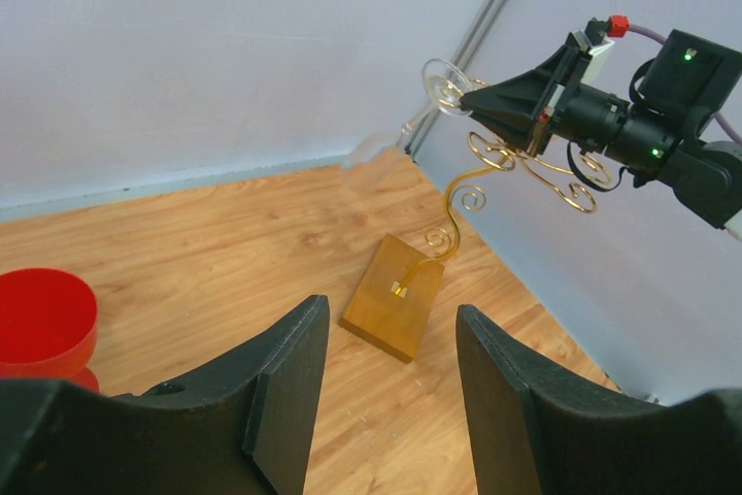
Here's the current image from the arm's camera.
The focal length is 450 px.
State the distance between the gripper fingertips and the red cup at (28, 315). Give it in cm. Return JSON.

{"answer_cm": 35.9}

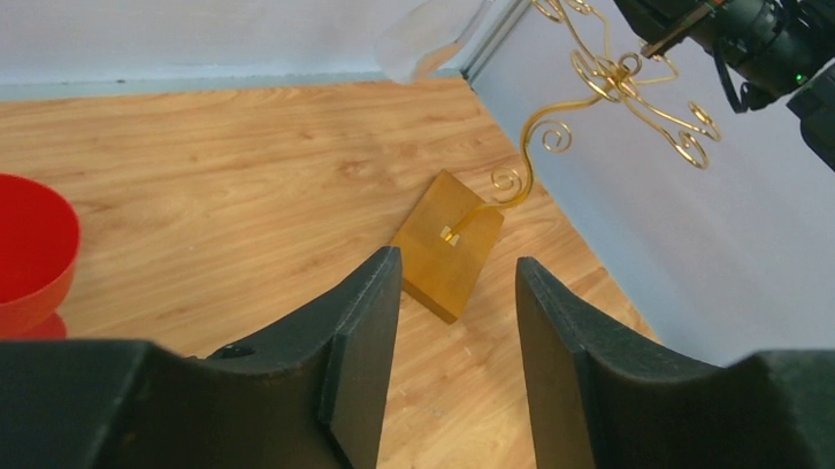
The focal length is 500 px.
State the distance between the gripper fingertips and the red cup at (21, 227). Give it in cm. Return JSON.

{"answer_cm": 30.0}

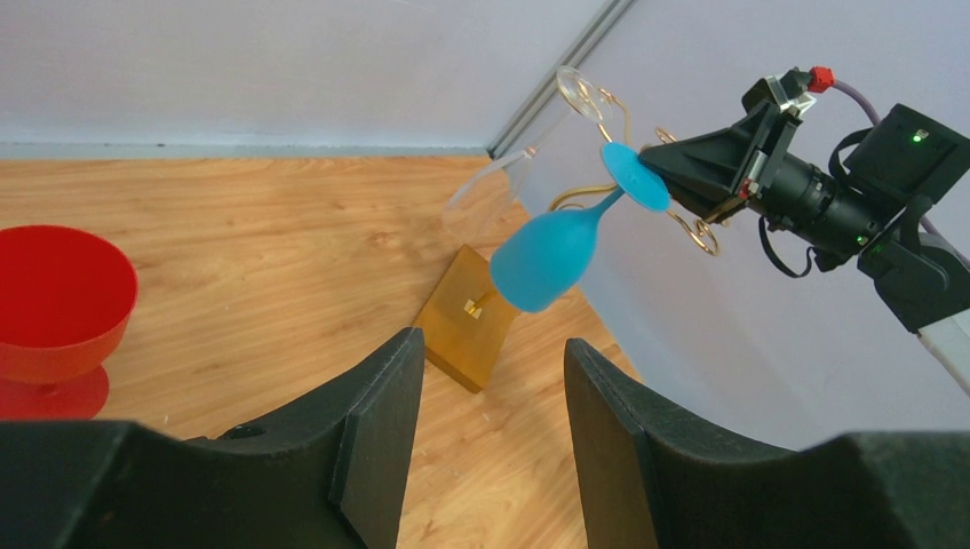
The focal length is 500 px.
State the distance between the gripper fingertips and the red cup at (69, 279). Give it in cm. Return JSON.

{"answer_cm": 32.7}

